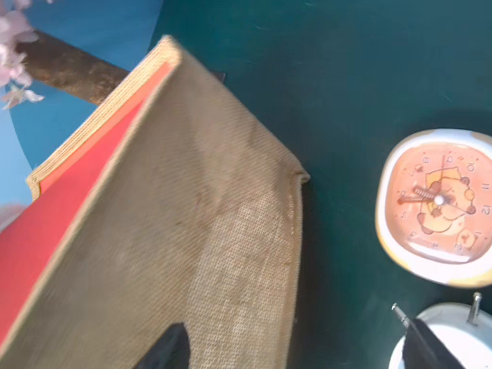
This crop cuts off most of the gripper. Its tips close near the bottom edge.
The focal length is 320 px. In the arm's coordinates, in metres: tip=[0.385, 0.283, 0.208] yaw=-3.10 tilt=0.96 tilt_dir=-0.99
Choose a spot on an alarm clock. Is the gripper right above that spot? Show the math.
Alarm clock: pixel (455, 201)
Going straight down, the gripper lands at: (435, 315)
Error right in the image ≈ 0.031 m
Error up in the image ≈ 0.070 m
Image right, in the arm's axes = (cos(yaw), sin(yaw)) = (cos(-3.10), sin(-3.10)) = (-0.999, -0.042)
Image up, in the arm's axes = (-sin(yaw), cos(yaw)) = (0.042, -0.999)
Move = error right · image right + error up · image up = 0.031 · (-0.999, -0.042) + 0.070 · (0.042, -0.999) = (-0.028, -0.071) m
Goal = tip + move = (0.385, 0.283) + (-0.028, -0.071) = (0.357, 0.212) m
Distance to move = √((-0.028)² + (-0.071)²) = 0.076 m
Lined up (within 0.02 m)? 0.076 ≥ 0.02, so no
